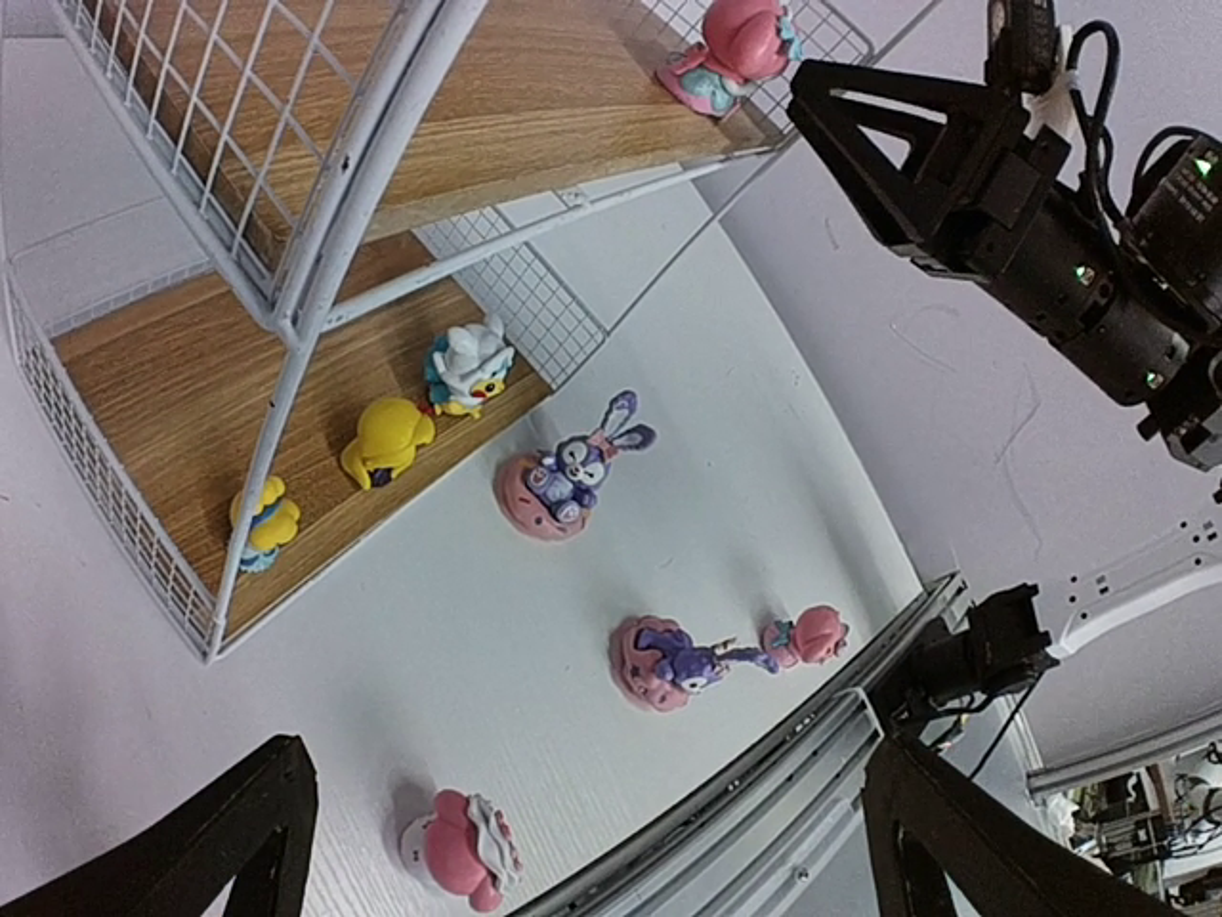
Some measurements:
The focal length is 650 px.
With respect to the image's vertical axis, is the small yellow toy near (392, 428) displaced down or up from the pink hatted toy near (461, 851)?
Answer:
up
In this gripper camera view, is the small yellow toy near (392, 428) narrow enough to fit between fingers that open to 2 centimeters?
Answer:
Nope.
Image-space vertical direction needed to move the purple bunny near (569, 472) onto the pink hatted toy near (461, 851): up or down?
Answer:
down
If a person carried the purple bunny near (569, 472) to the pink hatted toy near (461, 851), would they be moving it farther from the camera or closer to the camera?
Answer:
closer
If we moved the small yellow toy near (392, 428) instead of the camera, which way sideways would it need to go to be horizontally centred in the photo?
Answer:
right
